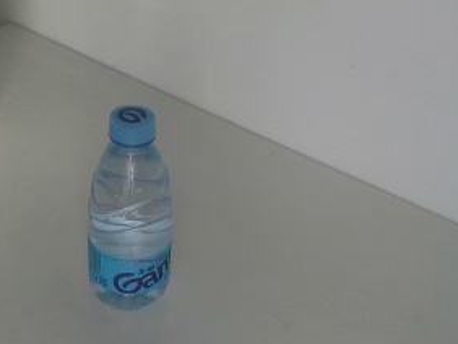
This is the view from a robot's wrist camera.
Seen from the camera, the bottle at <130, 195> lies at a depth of 51 centimetres.
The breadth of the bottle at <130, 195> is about 6 centimetres.
